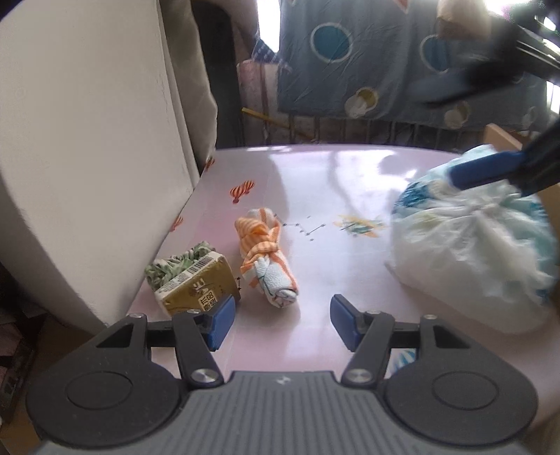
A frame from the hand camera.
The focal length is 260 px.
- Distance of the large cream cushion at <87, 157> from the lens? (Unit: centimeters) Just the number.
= 20.5
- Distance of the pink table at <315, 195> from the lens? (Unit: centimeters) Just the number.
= 40.0
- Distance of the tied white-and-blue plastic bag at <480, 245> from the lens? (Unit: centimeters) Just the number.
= 19.6
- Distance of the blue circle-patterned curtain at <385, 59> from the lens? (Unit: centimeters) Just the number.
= 105.2
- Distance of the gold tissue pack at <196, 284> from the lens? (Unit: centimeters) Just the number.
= 22.1
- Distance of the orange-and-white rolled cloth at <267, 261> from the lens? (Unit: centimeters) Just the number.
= 26.2
